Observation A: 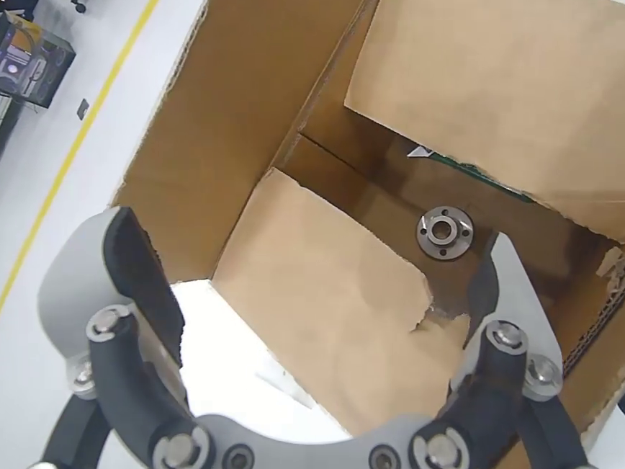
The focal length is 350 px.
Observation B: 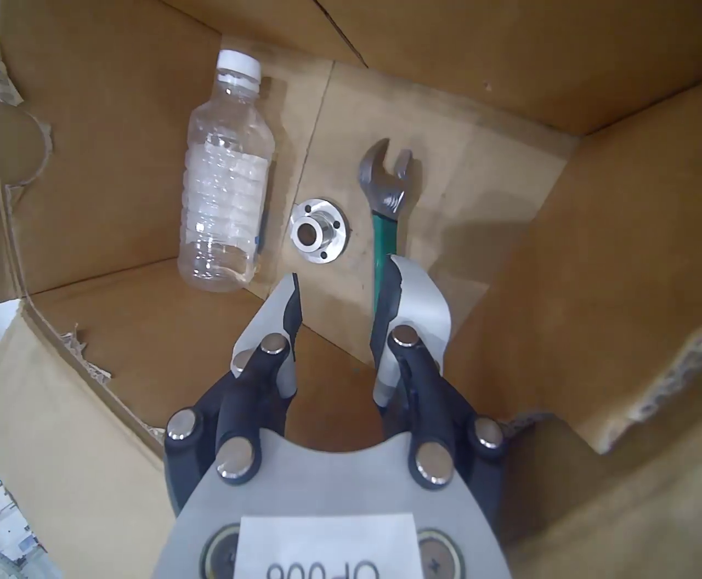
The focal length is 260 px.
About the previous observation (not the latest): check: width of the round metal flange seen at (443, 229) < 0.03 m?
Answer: nope
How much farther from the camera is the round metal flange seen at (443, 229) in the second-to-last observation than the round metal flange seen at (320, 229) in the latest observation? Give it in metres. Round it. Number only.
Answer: 0.15
